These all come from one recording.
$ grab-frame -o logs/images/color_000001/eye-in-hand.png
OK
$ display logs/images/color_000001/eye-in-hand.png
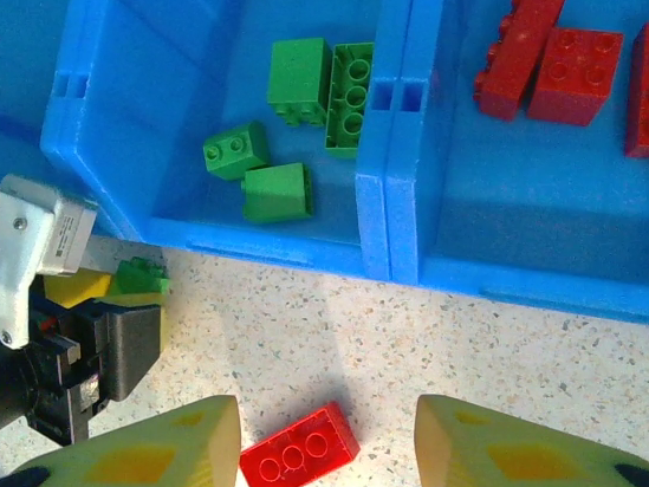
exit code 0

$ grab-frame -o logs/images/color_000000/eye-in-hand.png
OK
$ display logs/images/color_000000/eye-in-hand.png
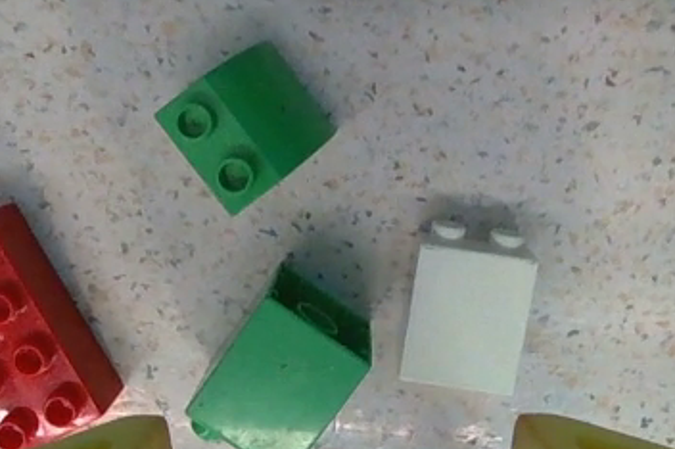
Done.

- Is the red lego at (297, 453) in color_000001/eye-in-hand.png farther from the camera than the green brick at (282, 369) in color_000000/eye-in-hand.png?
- Yes
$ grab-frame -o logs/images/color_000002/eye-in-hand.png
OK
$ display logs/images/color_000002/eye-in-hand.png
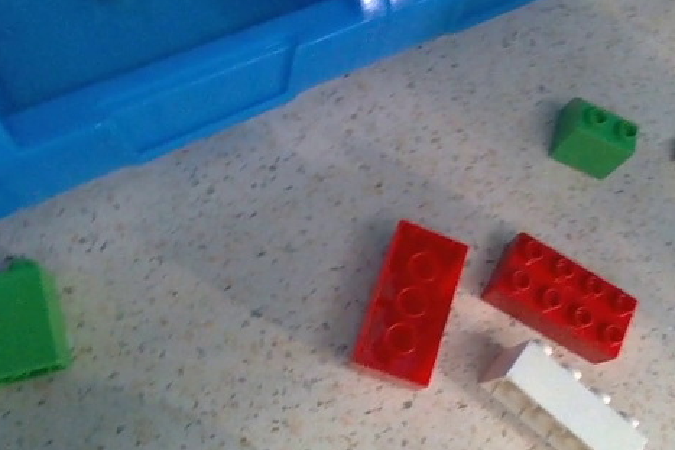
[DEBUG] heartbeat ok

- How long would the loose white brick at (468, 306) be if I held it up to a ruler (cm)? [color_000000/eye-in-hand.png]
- About 4.5 centimeters
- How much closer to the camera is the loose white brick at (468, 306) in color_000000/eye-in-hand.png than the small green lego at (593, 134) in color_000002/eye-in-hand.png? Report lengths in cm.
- 6.6 centimeters
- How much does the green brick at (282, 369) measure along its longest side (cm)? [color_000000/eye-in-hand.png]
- About 4.8 centimeters
